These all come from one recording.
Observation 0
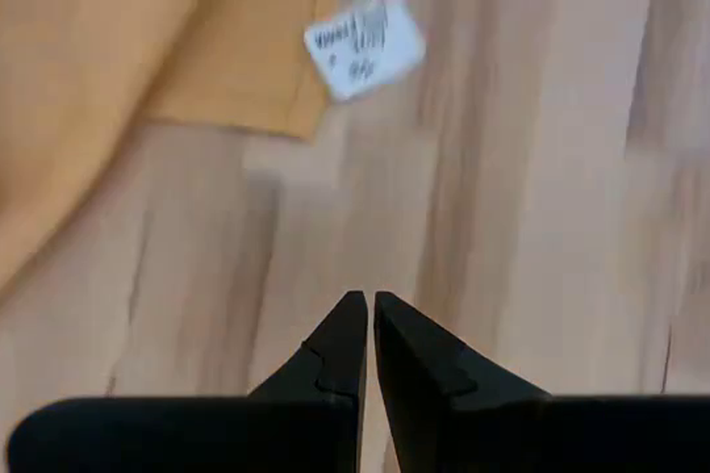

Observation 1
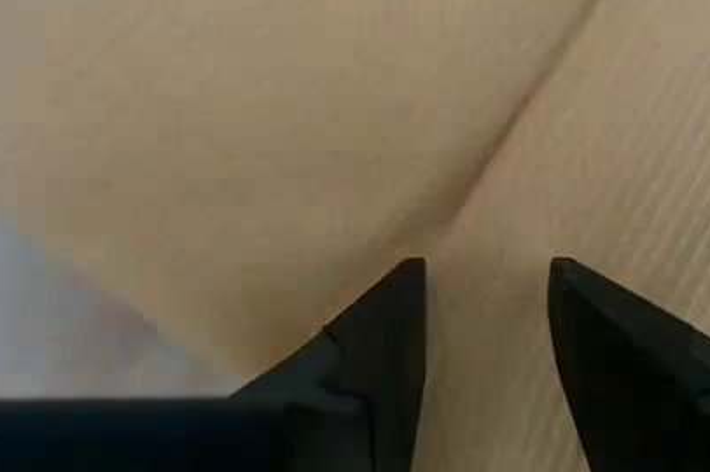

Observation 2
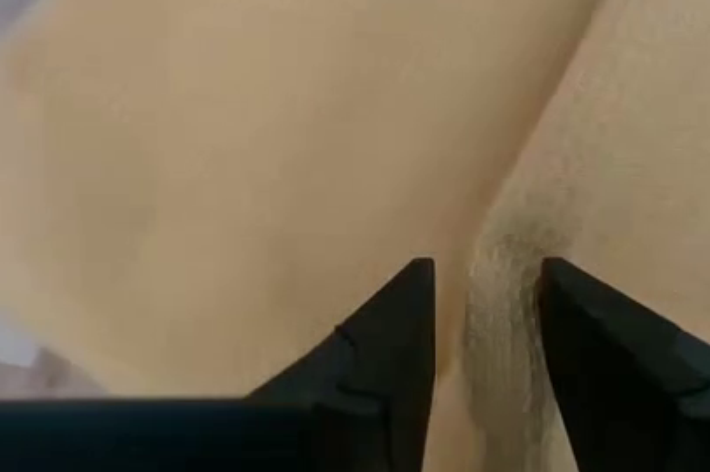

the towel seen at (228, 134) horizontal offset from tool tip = 0.065 m left.
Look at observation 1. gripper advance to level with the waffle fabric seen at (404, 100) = 0.026 m.
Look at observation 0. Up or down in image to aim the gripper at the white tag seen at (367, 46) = Up.
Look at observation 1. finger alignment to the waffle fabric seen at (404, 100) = 0.018 m left; 0.032 m up.
